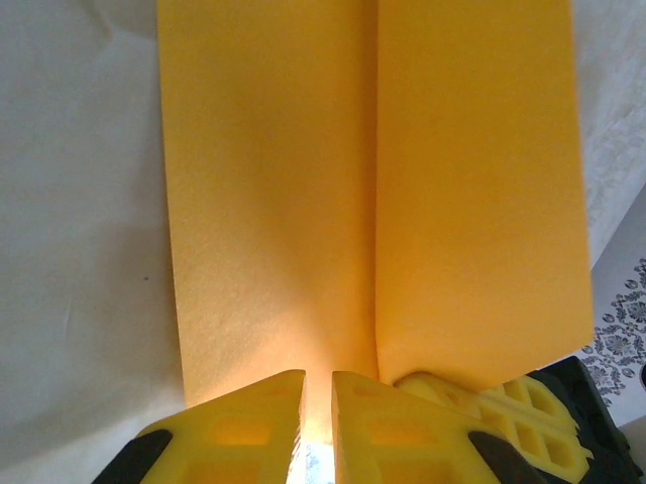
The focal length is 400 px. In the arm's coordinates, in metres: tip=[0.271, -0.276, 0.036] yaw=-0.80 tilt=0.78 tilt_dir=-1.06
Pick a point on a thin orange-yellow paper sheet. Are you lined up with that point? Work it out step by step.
Thin orange-yellow paper sheet: pixel (267, 81)
Where the gripper would land if lowered straight down: (268, 342)
Error right in the image ≈ 0.007 m
Error up in the image ≈ 0.064 m
Image right, in the arm's axes = (cos(yaw), sin(yaw)) = (cos(-0.80), sin(-0.80)) = (0.697, -0.717)
Image up, in the arm's axes = (-sin(yaw), cos(yaw)) = (0.717, 0.697)
Move = error right × image right + error up × image up = 0.007 × (0.697, -0.717) + 0.064 × (0.717, 0.697) = (0.051, 0.040) m
New position = tip + move = (0.271, -0.276) + (0.051, 0.040) = (0.322, -0.236) m
Length of the move = √(0.051² + 0.040²) = 0.065 m
Lined up (within 0.02 m)? 0.065 ≥ 0.02, so no
